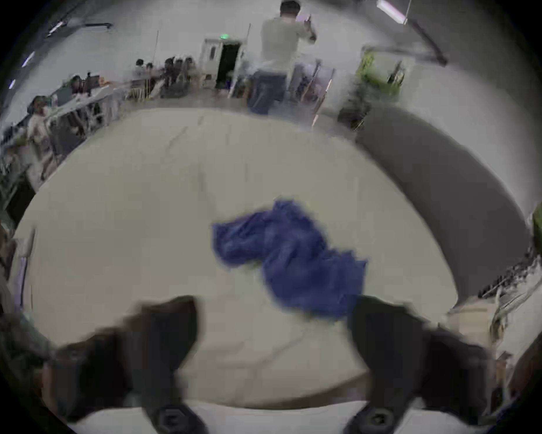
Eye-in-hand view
What depth does the camera see point [218, 159] at?
A. 475.2 cm
B. 113.5 cm
C. 55.5 cm
D. 232.2 cm
C
Distance of point [409, 297] from the lens?
A. 33.5 cm
B. 22.4 cm
A
What's the camera's distance to point [394, 247]?
A. 26.8 cm
B. 76.9 cm
C. 45.4 cm
C
Tell me: point [189, 96] or point [285, 123], which is nearer the camera?
A. point [285, 123]
B. point [189, 96]
A
In this picture, how far from the camera is point [228, 88]?
A. 496.3 cm
B. 329.2 cm
A
What is the distance between point [228, 88] and point [409, 297], measured point to point?
A. 347.3 cm
B. 1480.8 cm
C. 717.2 cm
D. 3057.6 cm
C
Find the depth of point [156, 138].
A. 59.0 cm
B. 277.9 cm
C. 128.1 cm
A
